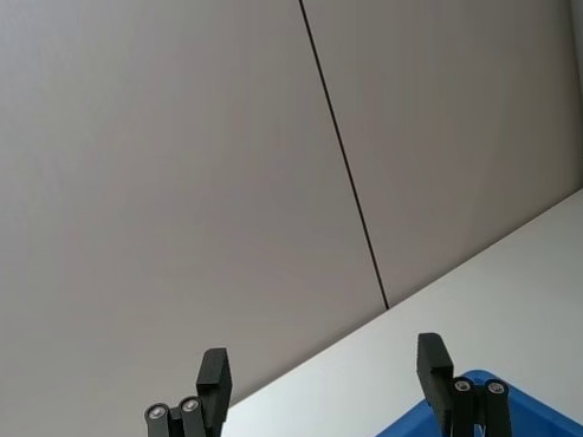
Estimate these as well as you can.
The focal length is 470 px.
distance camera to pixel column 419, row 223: 61.7 centimetres
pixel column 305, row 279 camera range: 55.4 centimetres
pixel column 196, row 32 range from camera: 45.3 centimetres
